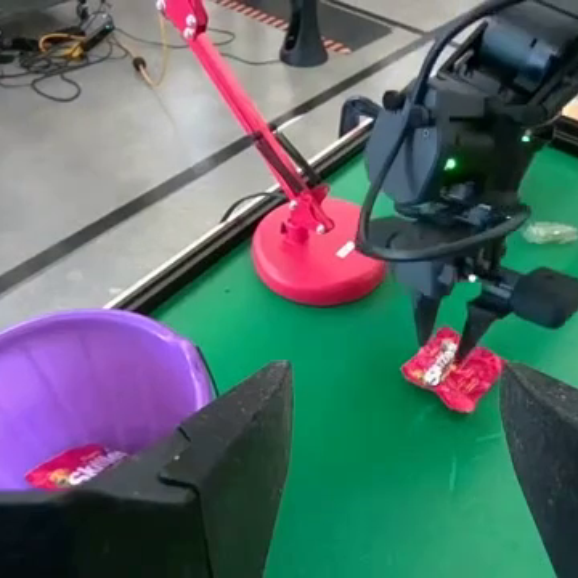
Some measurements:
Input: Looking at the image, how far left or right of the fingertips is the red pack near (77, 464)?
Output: left 19.5 cm
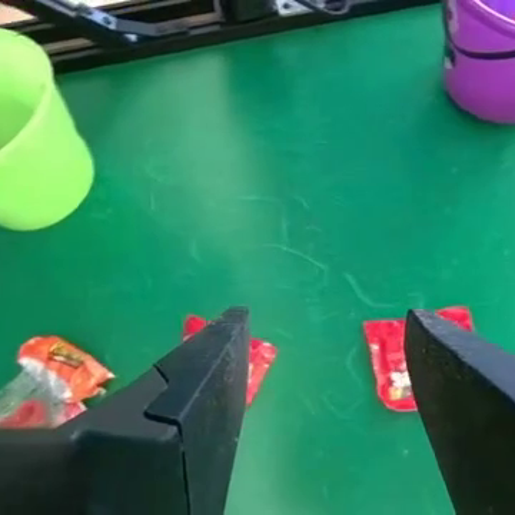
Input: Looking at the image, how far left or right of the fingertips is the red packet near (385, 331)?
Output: right 6.1 cm
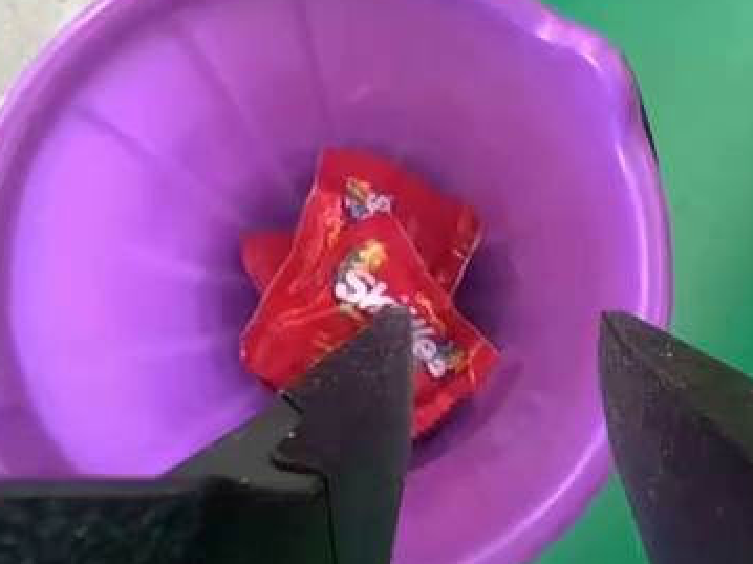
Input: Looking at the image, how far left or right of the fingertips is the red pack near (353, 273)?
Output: left 4.2 cm
